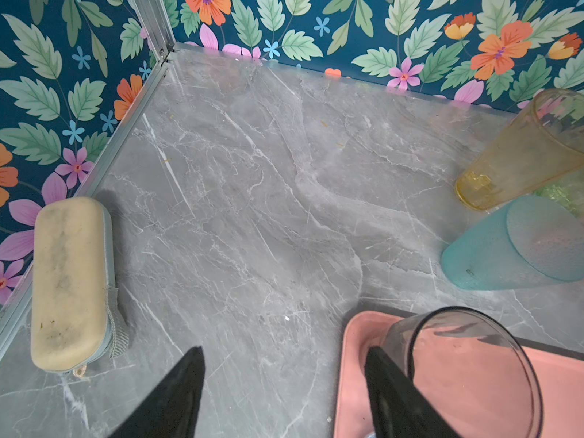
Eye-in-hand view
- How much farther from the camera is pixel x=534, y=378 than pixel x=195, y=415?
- I'd say 7.4cm.
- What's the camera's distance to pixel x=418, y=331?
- About 16.5cm from the camera.
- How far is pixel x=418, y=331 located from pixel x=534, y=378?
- About 7.3cm apart.
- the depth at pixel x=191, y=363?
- I'd estimate 8.2cm.
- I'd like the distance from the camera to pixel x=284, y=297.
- 30.5cm or so.
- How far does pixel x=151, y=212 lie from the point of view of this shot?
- Estimated at 33.8cm.
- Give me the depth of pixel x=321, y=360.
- Somewhere near 28.1cm.
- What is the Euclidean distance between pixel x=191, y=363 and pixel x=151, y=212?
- Around 30.8cm, point to point.
